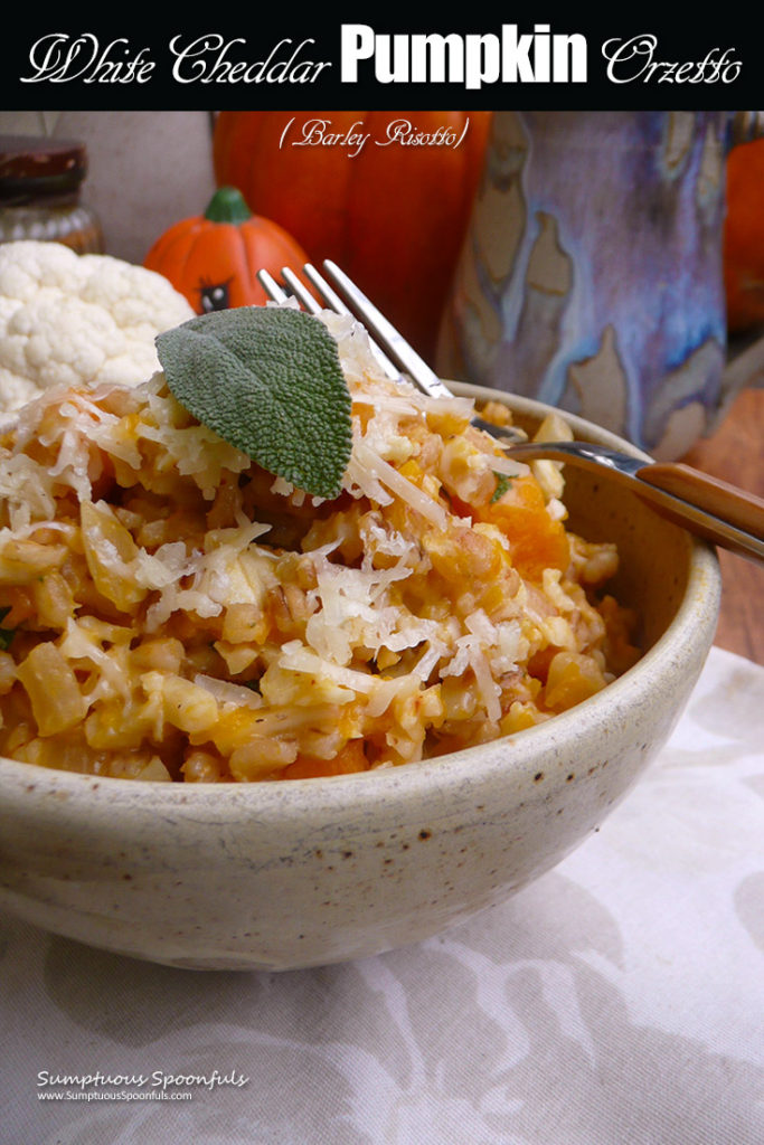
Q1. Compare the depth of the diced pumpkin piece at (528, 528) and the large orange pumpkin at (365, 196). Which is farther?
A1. The farther one is the large orange pumpkin.

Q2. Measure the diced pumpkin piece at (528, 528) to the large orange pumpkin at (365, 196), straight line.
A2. Close to 11.8in.

